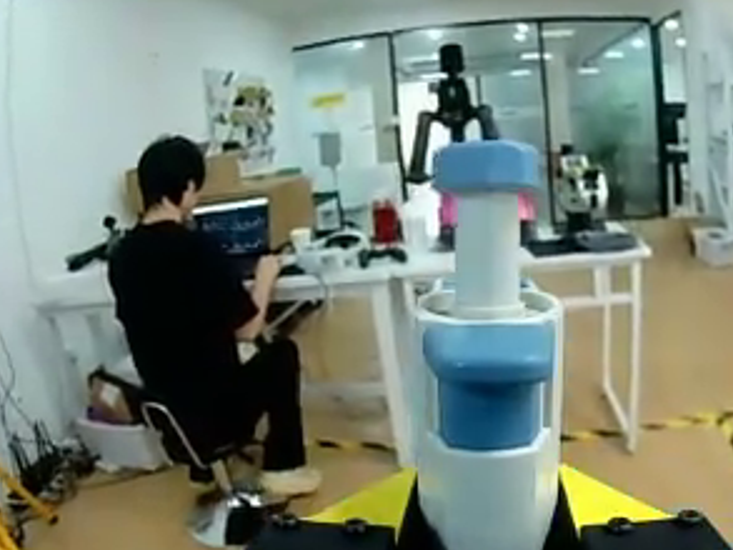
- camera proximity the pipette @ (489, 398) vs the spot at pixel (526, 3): the pipette @ (489, 398)
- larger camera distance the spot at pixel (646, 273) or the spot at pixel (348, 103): the spot at pixel (348, 103)
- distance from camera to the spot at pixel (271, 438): 1.8 m
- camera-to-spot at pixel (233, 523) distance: 1.6 m
